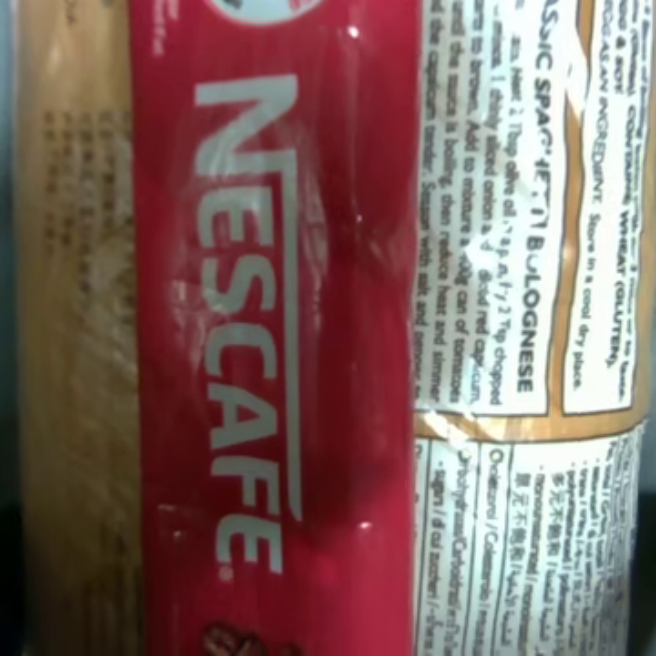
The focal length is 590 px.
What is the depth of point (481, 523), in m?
0.06
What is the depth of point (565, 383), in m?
0.06
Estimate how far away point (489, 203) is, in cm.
6.0
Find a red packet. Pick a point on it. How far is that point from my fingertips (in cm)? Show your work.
Where the fingertips would meet: pixel (339, 539), depth ≈ 9.5 cm
Red packet: pixel (277, 79), depth ≈ 5.5 cm
Forward = object depth - fingertip depth = 5.5 - 9.5 = -4.0 cm
Right of the fingertips ≈ -0.5 cm
Down from the fingertips ≈ -5.7 cm
Distance = √(forward² + right² + down²) = √((-4.0)² + (-0.5)² + (-5.7)²) = 7.0 cm
